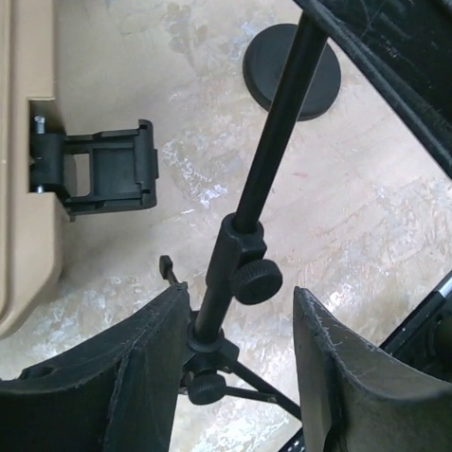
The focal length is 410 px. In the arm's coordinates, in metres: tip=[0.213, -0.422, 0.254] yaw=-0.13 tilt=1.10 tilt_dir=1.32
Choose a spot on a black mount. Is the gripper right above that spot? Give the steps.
Black mount: at (244, 276)
Spot straight below the gripper: (220, 302)
Error right in the picture ≈ 0.005 m
Error up in the picture ≈ 0.010 m
Picture right, in the arm's axes = (cos(yaw), sin(yaw)) = (cos(-0.13), sin(-0.13)) = (0.992, -0.130)
Picture up, in the arm's axes = (-sin(yaw), cos(yaw)) = (0.130, 0.992)
Move = error right · picture right + error up · picture up = 0.005 · (0.992, -0.130) + 0.010 · (0.130, 0.992) = (0.006, 0.009) m
Target = tip + move = (0.213, -0.422) + (0.006, 0.009) = (0.219, -0.413) m
Length of the move = √(0.006² + 0.009²) = 0.011 m
Lined up (within 0.02 m)? 0.011 < 0.02, so yes
